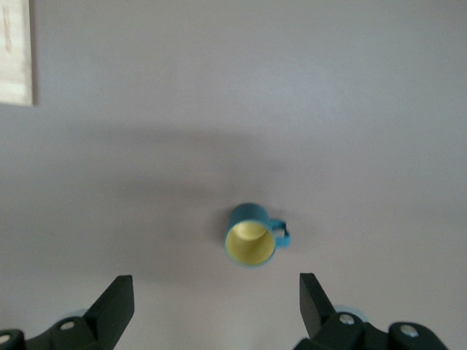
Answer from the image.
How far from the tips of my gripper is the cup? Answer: 379 mm.
